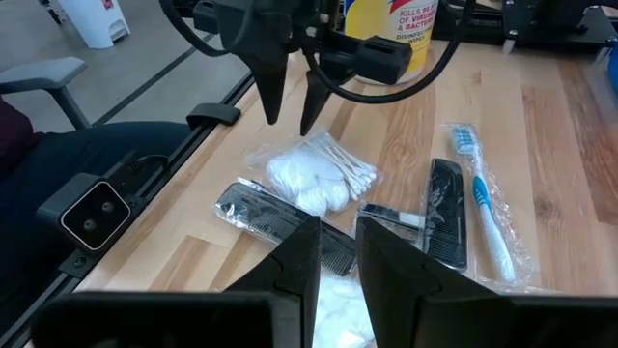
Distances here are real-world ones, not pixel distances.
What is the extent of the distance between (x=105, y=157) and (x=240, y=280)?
0.607 meters

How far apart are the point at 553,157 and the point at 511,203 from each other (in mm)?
79

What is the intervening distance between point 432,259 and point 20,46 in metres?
3.463

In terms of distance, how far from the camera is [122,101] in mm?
1857

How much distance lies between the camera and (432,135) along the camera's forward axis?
323 millimetres

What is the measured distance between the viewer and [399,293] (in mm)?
68

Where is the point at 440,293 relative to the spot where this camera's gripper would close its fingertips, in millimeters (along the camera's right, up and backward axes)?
(14, -3, 51)

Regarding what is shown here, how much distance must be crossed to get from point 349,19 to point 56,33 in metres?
3.286

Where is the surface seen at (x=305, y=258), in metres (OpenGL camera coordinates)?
(-0.001, -0.019, -0.073)

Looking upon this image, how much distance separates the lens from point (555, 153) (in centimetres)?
29.6

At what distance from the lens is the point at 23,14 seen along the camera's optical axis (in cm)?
282.8

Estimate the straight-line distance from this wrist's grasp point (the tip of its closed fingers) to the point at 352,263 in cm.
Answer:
10.8

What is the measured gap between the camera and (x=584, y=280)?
0.701 ft

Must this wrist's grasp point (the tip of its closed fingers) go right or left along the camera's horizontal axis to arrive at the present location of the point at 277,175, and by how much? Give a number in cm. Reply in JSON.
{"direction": "left", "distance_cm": 3.7}

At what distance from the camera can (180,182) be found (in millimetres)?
305

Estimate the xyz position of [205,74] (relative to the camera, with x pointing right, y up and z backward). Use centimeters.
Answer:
(-66.3, 64.4, -200.1)

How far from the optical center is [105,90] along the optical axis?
1954 millimetres

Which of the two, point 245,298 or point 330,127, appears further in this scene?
point 330,127

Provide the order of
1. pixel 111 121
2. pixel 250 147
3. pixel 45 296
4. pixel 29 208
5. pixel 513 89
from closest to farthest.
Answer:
pixel 45 296 → pixel 250 147 → pixel 513 89 → pixel 29 208 → pixel 111 121

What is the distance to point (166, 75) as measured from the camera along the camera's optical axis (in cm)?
202.1

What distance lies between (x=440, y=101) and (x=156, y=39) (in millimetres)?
2633

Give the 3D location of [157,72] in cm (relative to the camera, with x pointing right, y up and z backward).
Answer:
(-99.8, 68.5, -206.3)

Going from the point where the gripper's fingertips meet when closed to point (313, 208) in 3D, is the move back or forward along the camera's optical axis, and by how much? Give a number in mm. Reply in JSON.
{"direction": "forward", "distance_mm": 138}

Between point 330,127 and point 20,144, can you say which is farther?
point 20,144

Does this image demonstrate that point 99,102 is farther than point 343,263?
Yes

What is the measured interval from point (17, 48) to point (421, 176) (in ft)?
10.964

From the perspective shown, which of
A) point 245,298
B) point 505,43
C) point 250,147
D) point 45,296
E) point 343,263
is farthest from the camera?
point 505,43
